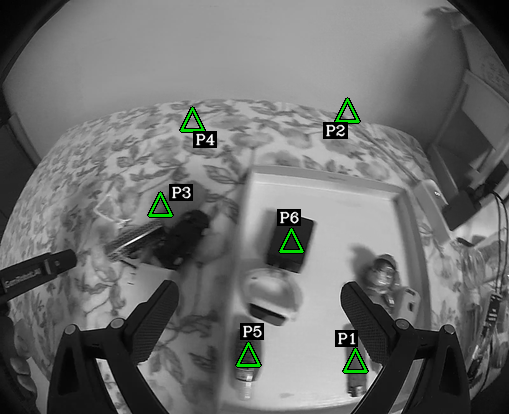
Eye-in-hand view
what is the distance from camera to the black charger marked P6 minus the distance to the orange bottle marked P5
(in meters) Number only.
0.042
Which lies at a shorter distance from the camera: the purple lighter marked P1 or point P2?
purple lighter marked P1
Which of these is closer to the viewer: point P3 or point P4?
point P3
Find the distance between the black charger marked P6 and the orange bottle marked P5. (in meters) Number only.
0.115
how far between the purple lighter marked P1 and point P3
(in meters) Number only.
0.308
